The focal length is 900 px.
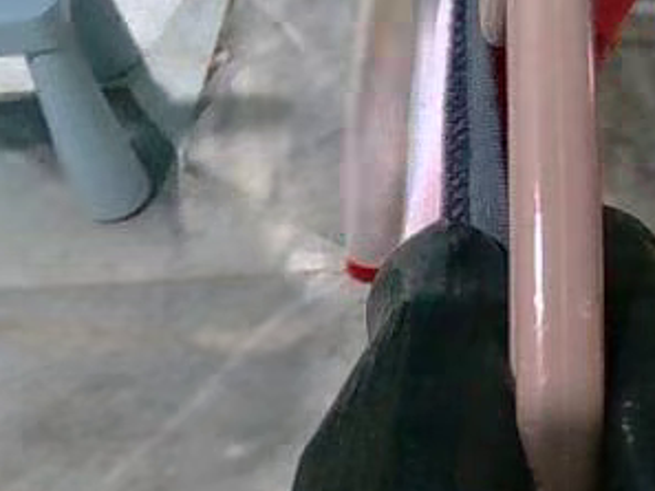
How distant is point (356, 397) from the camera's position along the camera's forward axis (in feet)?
0.21

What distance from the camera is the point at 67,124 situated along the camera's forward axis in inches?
37.85

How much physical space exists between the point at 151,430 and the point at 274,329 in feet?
0.51

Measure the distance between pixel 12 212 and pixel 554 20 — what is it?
1.07m

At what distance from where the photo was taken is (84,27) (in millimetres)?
1126

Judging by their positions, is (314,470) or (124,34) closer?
(314,470)

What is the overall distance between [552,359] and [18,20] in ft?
2.93

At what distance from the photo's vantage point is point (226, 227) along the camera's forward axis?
3.416 ft

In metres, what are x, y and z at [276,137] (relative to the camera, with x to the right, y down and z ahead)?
(-0.061, -0.134, 1.116)

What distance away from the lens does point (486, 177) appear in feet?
0.30

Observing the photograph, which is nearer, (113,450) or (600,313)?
(600,313)

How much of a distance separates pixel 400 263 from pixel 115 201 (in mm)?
986

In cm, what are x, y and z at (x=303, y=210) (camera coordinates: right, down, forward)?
(-2.6, -4.1, 104.9)

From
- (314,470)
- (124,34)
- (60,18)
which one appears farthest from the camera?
(124,34)

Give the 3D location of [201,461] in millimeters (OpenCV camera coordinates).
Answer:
(-117, 206, 893)

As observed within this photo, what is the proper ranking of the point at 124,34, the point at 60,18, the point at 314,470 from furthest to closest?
the point at 124,34 → the point at 60,18 → the point at 314,470

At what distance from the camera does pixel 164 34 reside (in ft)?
4.05

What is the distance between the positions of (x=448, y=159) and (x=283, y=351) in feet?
2.82

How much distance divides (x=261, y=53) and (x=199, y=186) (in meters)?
0.23

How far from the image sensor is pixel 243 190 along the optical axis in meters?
1.07

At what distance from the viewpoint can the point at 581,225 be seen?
0.06 metres

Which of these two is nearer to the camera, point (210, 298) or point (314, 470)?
point (314, 470)

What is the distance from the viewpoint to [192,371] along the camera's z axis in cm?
94.6
